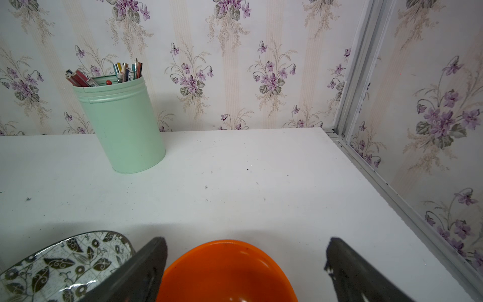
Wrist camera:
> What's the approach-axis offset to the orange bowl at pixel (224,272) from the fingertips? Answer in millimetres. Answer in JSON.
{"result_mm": 31}
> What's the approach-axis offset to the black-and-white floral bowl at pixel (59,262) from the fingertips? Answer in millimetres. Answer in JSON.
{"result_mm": 32}
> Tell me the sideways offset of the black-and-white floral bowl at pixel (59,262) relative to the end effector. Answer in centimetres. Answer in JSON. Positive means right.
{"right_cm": -16.9}
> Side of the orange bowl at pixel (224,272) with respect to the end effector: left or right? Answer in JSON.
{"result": "left"}
